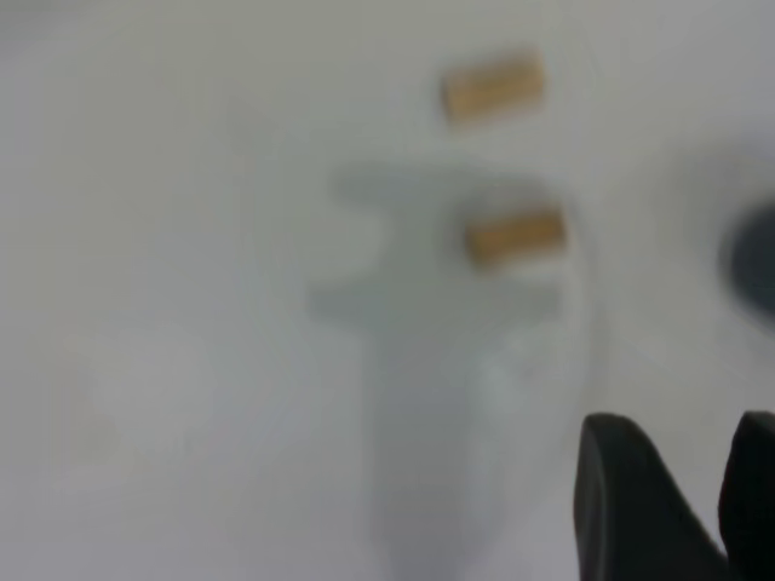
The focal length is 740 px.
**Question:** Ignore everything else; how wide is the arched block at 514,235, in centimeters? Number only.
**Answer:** 2.5

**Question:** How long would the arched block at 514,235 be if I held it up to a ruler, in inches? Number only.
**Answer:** 2.4

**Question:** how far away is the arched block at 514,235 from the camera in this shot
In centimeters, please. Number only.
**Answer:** 47.2

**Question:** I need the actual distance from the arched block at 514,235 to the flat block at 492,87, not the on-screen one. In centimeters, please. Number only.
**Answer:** 9.8

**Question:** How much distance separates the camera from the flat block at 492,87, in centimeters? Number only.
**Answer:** 48.2

